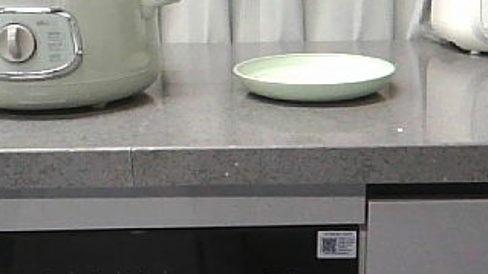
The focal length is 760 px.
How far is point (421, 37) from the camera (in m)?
1.322
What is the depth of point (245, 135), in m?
0.759
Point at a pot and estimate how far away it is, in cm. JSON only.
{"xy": [55, 49], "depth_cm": 79.7}
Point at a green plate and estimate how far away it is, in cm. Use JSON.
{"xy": [289, 69], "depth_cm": 100.9}
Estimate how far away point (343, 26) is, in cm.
133.3
